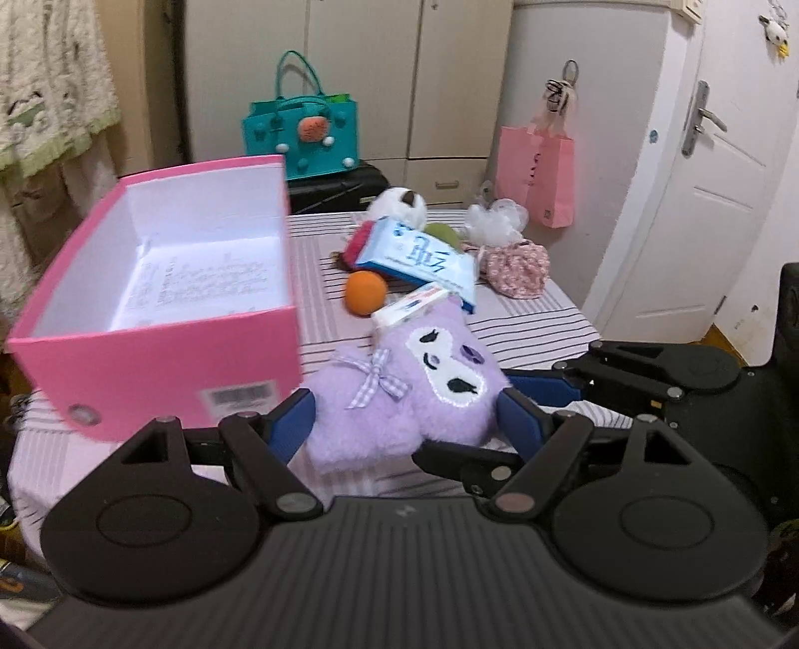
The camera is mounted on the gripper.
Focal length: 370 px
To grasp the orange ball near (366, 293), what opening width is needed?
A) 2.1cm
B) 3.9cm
B
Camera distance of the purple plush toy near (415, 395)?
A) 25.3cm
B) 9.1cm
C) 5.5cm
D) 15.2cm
D
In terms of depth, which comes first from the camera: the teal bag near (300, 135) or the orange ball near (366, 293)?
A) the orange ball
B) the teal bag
A
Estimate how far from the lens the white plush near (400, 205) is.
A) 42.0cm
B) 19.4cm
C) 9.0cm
A
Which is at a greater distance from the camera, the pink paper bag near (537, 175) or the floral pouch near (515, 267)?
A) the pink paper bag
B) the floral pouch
A
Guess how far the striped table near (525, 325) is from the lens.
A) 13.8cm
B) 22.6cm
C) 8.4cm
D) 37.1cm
D
